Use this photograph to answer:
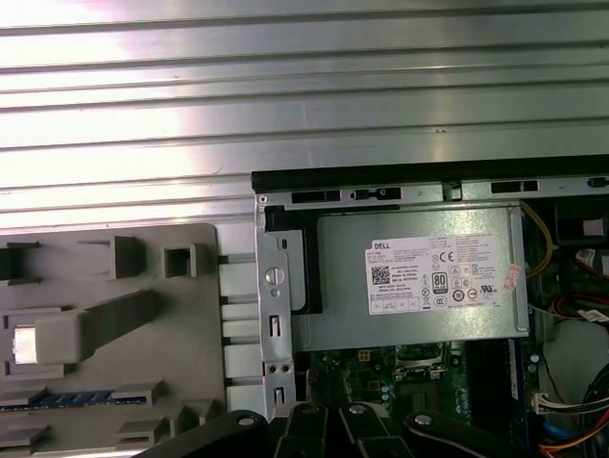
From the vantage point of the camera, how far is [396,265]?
218mm

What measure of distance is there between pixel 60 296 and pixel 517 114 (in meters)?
0.49

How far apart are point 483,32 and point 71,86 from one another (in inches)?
16.70

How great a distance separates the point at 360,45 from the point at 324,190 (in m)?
0.25

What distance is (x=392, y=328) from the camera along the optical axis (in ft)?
0.71

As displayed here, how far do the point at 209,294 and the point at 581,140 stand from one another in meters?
0.41

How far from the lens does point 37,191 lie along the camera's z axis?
0.37 m

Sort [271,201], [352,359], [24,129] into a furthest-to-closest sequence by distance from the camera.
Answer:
[24,129] > [352,359] > [271,201]

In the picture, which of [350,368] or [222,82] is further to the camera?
[222,82]

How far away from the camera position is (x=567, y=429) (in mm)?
335

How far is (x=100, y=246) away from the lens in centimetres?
36.5

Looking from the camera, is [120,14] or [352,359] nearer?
[352,359]

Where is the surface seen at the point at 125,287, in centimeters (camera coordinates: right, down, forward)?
(-17.3, 5.6, 36.4)

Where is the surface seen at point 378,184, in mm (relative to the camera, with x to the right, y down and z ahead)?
(41, -24, 209)

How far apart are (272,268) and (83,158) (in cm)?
28.2

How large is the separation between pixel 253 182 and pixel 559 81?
369 mm

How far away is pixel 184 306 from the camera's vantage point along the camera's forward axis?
36.6 centimetres

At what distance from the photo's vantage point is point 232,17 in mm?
386

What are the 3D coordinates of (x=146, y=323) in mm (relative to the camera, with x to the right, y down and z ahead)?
(-153, 91, 364)

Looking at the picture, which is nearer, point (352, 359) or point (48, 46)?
point (352, 359)

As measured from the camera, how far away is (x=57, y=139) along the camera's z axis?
0.38 metres

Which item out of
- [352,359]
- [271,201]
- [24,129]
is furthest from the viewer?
[24,129]

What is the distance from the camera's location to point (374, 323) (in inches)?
8.52
